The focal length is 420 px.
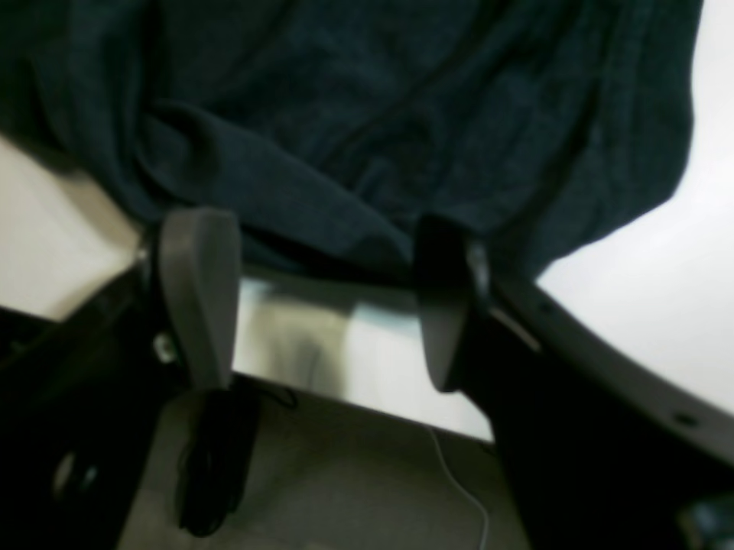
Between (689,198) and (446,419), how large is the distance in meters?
0.109

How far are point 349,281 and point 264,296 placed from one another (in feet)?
0.095

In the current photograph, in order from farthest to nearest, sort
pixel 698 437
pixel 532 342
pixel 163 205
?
1. pixel 163 205
2. pixel 532 342
3. pixel 698 437

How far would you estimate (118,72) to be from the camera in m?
0.129

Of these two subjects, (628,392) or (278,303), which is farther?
(278,303)

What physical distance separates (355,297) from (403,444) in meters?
0.790

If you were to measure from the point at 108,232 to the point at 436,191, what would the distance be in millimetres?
112

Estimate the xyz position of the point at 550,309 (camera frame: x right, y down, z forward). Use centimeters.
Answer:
(3.2, 0.6, 7.7)

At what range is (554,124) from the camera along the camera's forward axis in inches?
5.81

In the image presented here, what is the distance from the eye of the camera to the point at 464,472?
33.84 inches

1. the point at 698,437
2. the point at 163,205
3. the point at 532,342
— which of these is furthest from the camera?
the point at 163,205

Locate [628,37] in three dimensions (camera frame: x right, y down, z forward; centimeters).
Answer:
(8.6, -7.8, 14.6)

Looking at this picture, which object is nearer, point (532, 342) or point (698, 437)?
point (698, 437)

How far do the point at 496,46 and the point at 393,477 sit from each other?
85.3cm

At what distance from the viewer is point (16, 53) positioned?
0.133 metres

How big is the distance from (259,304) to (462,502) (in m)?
0.870

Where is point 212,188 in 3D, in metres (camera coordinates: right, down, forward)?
(-0.046, -0.026, 0.120)

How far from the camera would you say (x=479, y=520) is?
0.854 metres

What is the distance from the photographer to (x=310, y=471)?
0.838m

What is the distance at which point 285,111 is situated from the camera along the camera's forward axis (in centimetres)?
13.0

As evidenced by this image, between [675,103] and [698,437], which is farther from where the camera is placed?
[675,103]

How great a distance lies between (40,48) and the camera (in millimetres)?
130

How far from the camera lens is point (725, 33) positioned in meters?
0.152
